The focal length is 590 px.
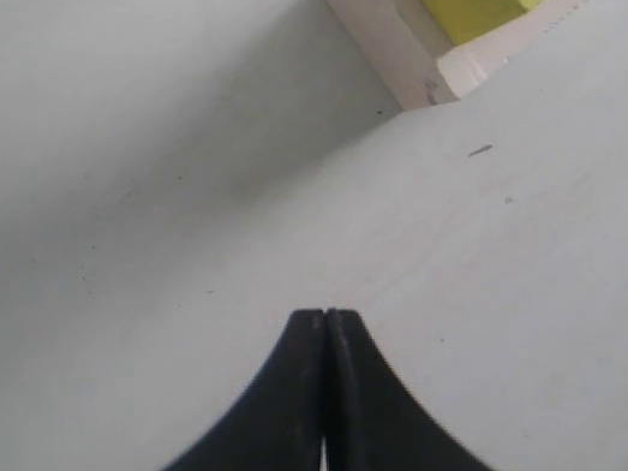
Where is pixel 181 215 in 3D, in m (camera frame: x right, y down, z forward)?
(-0.067, -0.010, 0.303)

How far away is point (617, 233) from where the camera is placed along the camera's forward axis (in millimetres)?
336

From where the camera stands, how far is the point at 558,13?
0.759 feet

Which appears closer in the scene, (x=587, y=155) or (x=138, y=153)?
(x=138, y=153)

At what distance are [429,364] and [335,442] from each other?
0.248 metres

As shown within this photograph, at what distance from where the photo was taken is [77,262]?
0.984 ft

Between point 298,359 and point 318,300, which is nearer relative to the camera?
point 298,359

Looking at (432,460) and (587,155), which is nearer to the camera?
(432,460)

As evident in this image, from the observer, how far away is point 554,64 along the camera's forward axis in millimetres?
317

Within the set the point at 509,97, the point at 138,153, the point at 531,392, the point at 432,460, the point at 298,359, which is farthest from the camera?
the point at 531,392

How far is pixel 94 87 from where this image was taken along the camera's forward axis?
288mm

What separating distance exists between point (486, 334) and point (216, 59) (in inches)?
8.22

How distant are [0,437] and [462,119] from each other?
0.943ft

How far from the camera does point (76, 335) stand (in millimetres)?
306

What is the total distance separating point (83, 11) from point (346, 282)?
189 millimetres

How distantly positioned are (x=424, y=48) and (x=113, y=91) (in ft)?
0.509

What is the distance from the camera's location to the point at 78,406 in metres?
0.311

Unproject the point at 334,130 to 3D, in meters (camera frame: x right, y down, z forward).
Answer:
(0.011, -0.055, 0.306)

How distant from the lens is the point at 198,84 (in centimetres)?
29.4

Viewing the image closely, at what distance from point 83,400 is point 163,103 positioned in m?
0.156

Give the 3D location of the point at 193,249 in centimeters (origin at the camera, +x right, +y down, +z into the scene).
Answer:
(-6.2, 0.7, 30.6)

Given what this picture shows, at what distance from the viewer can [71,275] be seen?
0.301 m

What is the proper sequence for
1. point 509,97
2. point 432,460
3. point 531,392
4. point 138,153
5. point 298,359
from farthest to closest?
point 531,392
point 509,97
point 138,153
point 298,359
point 432,460
